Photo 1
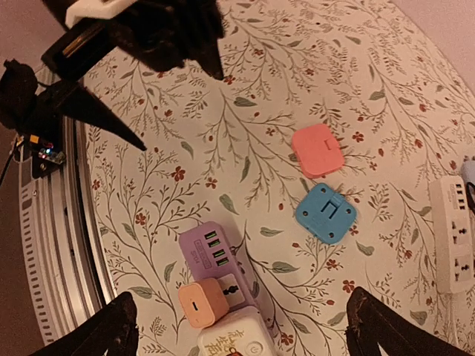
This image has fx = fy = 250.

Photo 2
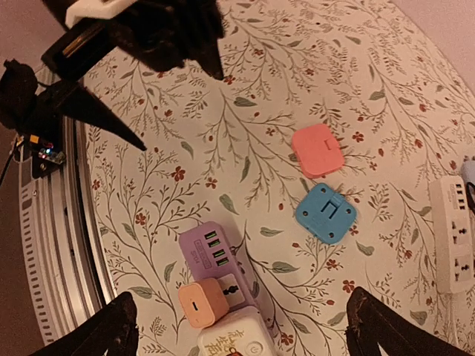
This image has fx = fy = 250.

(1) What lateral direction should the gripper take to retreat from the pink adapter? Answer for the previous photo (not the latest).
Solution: left
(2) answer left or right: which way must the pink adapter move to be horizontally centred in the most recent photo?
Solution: left
